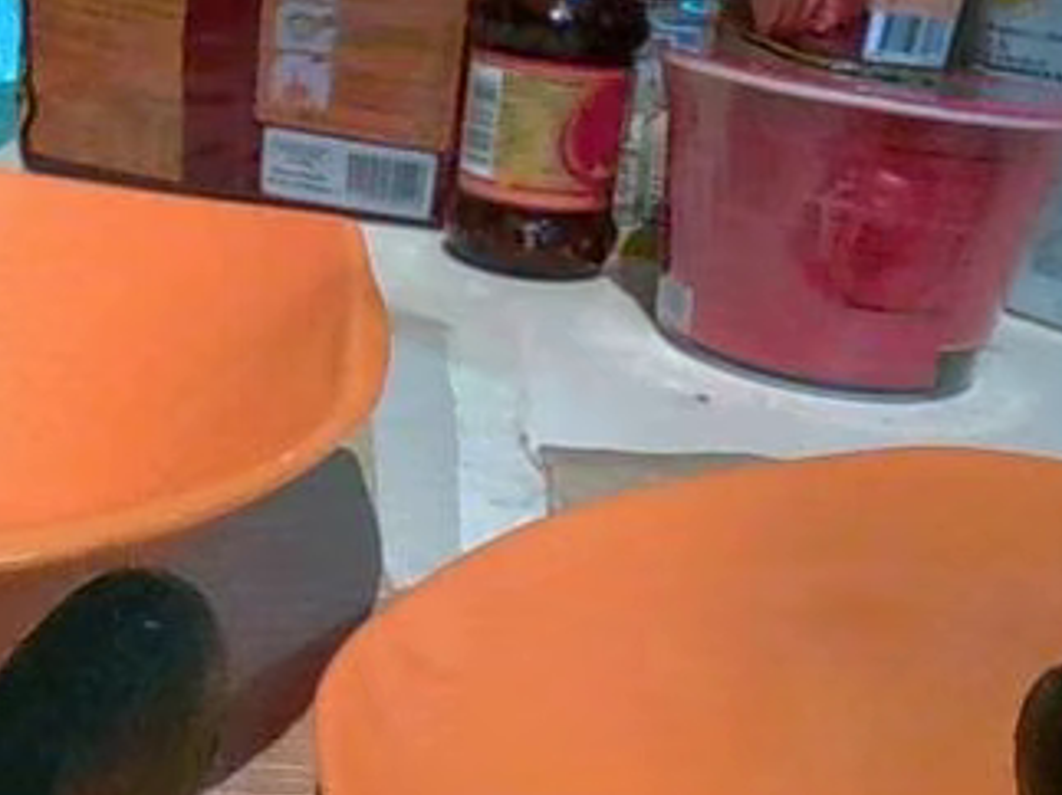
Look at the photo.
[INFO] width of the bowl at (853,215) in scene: 4.0 inches.
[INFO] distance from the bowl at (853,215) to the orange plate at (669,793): 9.1 inches.
